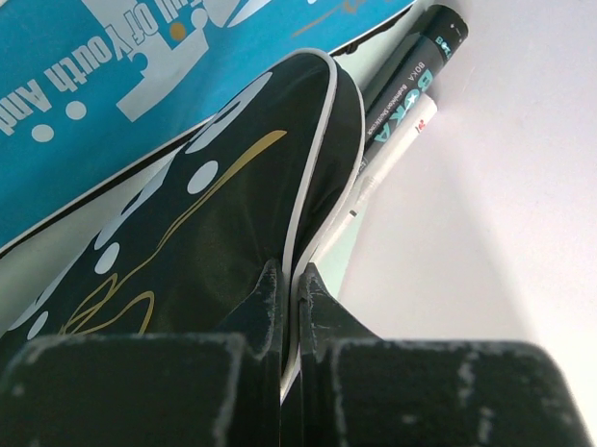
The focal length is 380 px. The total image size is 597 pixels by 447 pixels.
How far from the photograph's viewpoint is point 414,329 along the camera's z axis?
2.883 ft

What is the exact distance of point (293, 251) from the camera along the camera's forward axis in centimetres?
14.5

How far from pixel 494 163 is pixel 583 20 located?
20.2 cm

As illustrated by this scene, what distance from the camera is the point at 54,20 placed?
0.21 m

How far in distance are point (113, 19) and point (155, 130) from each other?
0.289ft

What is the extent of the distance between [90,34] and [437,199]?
58.9 centimetres

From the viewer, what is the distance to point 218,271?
0.544 ft

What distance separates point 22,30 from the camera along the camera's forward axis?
202 millimetres

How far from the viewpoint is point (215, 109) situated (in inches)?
13.30

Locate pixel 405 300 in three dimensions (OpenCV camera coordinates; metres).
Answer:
(0.245, 0.176, 0.856)

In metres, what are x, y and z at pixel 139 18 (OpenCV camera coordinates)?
(-0.103, -0.132, 0.240)

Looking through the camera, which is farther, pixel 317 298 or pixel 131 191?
pixel 131 191

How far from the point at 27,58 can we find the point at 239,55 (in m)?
0.16

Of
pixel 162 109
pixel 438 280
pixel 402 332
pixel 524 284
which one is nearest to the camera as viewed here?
pixel 162 109

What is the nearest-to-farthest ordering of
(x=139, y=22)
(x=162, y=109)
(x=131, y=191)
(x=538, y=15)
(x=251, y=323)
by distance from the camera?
(x=251, y=323), (x=139, y=22), (x=162, y=109), (x=131, y=191), (x=538, y=15)

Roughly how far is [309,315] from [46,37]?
225 millimetres

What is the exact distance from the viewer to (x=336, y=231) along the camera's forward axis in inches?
23.34

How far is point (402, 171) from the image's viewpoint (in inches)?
27.59

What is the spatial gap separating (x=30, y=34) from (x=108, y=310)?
159 millimetres

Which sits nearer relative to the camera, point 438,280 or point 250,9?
point 250,9

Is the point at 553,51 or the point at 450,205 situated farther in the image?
the point at 450,205

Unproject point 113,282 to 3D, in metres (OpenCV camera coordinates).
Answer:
(-0.112, 0.036, 0.226)

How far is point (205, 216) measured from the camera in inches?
7.32
